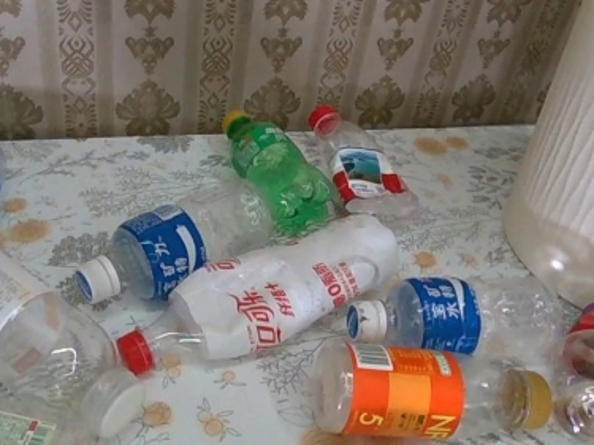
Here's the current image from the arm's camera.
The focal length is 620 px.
<question>To blur out the red cap at 135,350 for privacy, which half of the image can stay sharp, left or right?</question>
<answer>Right</answer>
<question>Hit the red cap at 135,350 sideways toward the farthest side edge of the frame. Which way is that, left or right?</question>
<answer>Right</answer>
